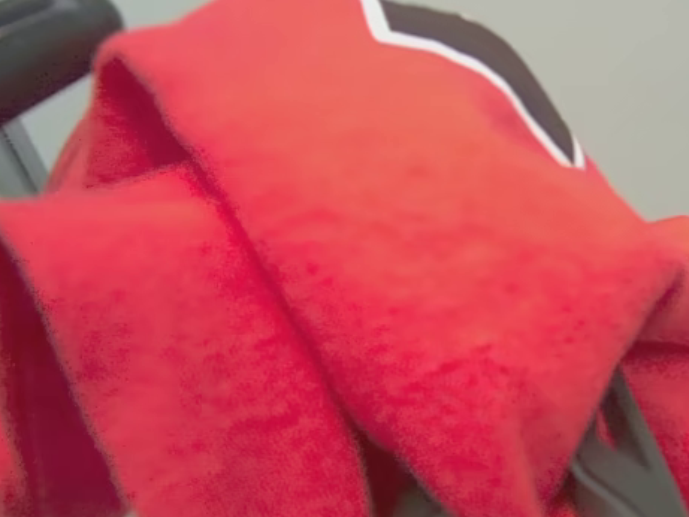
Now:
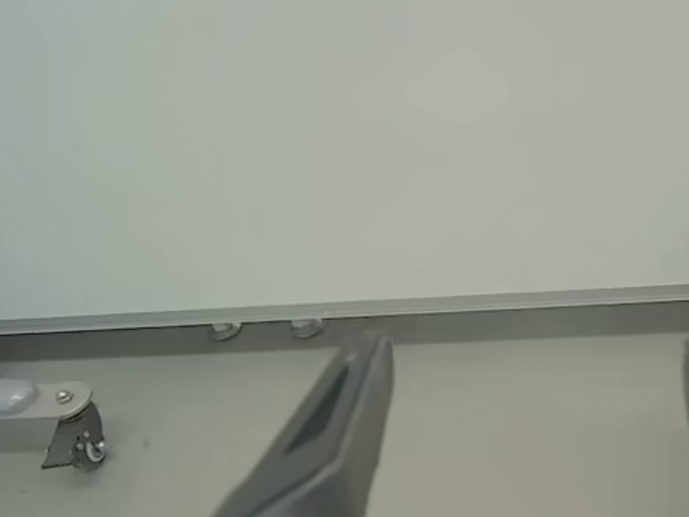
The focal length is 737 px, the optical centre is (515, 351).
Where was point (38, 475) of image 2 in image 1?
hidden
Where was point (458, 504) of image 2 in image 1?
out of view
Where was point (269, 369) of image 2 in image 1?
hidden
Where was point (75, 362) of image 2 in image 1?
hidden
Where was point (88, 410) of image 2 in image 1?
hidden
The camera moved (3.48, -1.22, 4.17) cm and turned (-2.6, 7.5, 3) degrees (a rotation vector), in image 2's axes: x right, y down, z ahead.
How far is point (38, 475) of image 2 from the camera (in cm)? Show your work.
Same point in image 1: hidden, so can't triangulate
Depth by eye: about 78.3 cm
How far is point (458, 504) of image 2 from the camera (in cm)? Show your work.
Same point in image 1: out of view, so can't triangulate
Depth by eye: about 69.0 cm
